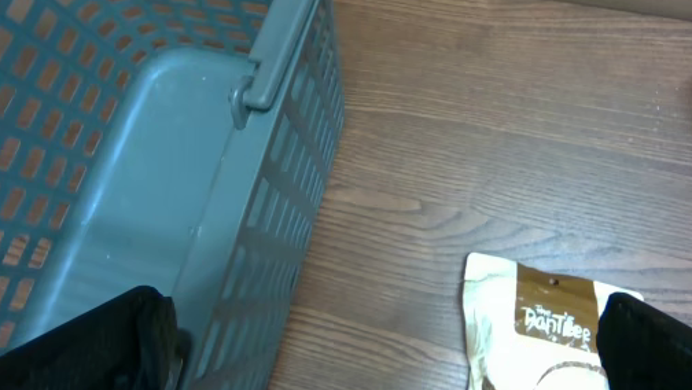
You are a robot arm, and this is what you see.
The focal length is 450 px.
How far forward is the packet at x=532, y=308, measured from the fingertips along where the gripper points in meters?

Around 0.205m to go.

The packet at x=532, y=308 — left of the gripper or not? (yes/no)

no

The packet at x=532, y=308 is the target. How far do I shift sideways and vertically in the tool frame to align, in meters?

Move the gripper 0.126m right and 0.203m down.

